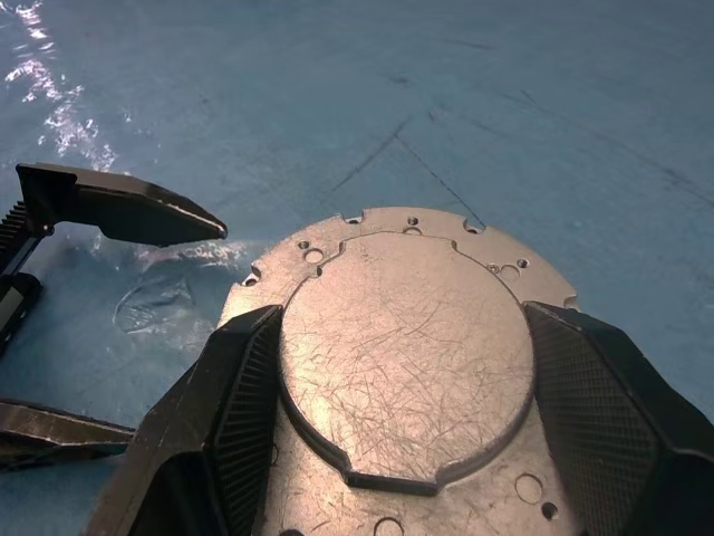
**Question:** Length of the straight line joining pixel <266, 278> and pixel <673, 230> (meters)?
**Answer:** 0.17 meters

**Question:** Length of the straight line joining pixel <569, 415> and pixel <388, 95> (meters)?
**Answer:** 0.23 meters

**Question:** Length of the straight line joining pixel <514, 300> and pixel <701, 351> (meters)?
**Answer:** 0.09 meters

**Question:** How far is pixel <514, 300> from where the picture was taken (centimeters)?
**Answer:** 10 centimeters

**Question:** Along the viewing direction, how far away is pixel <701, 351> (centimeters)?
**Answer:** 15 centimeters

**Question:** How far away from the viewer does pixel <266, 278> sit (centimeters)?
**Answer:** 11 centimeters

